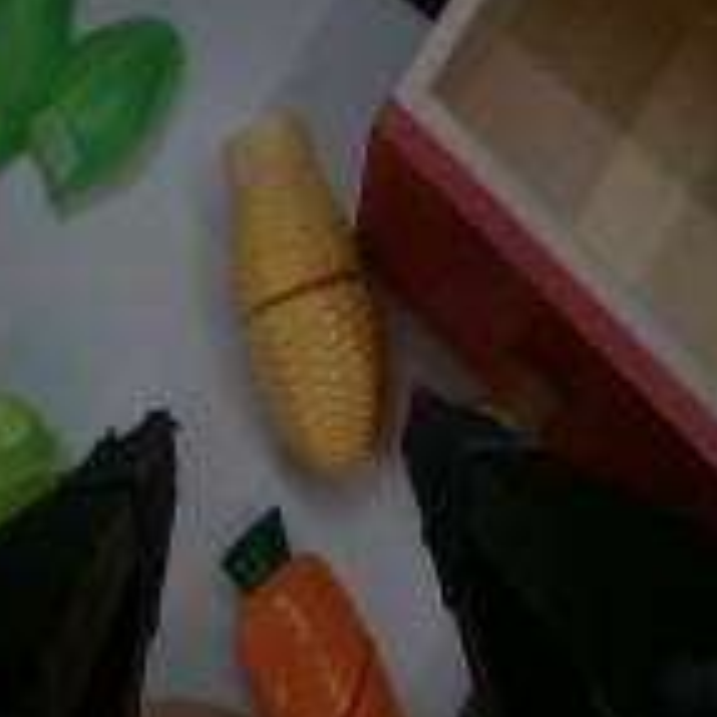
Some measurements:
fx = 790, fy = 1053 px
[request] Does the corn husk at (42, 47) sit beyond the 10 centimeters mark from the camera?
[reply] Yes
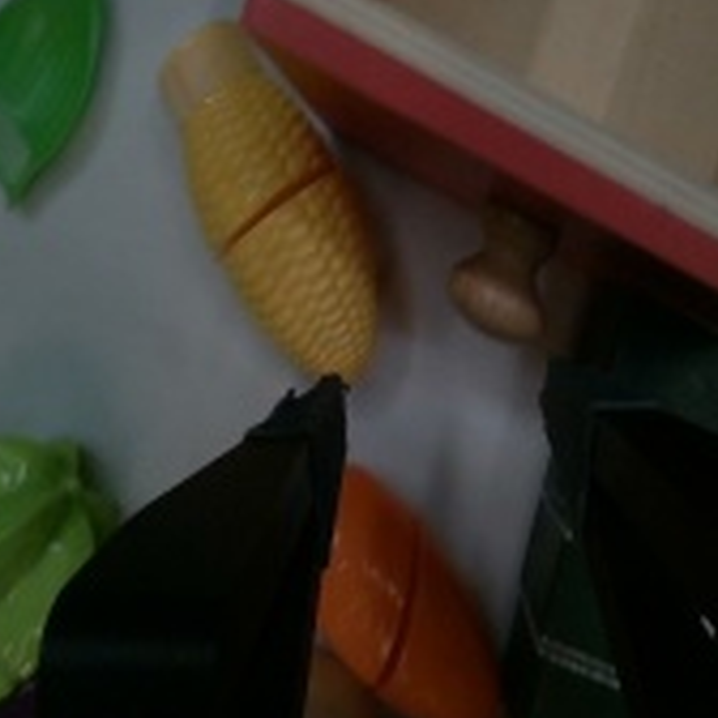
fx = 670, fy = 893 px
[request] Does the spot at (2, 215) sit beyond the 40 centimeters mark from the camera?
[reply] No
